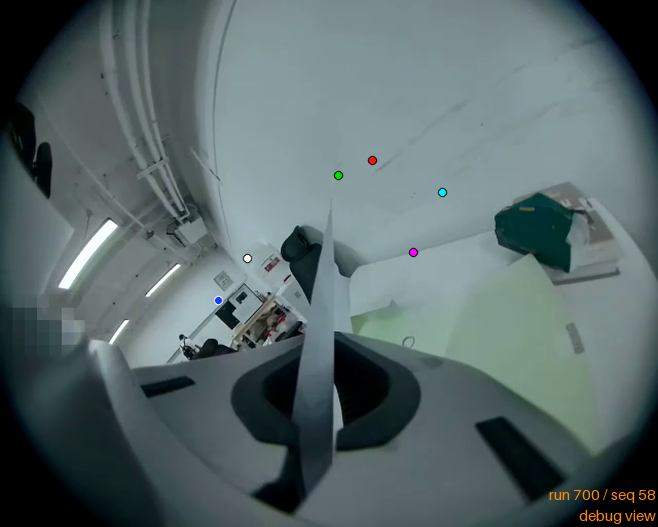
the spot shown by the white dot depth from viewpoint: 148 cm
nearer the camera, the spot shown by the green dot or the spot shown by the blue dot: the spot shown by the green dot
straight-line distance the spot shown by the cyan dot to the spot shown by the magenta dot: 27 cm
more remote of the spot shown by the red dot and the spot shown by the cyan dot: the spot shown by the red dot
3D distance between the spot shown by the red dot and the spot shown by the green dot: 16 cm
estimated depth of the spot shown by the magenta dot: 59 cm
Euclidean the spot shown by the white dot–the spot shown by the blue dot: 521 cm
